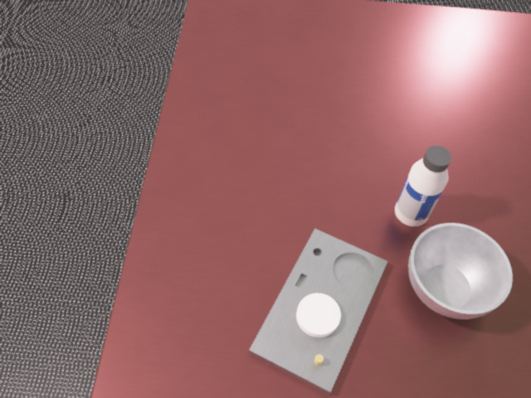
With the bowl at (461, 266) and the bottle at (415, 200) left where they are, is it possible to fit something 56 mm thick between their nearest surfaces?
no
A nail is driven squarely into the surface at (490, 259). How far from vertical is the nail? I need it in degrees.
73
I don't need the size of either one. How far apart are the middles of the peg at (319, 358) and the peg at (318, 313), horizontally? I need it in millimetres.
53
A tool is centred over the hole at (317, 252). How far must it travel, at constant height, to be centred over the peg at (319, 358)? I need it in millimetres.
137
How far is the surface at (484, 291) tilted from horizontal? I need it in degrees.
52
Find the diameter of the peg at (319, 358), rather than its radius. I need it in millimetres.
9
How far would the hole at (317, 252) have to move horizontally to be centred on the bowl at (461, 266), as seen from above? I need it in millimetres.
163
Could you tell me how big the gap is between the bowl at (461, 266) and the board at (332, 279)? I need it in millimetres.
29
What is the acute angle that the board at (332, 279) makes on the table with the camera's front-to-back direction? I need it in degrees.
24
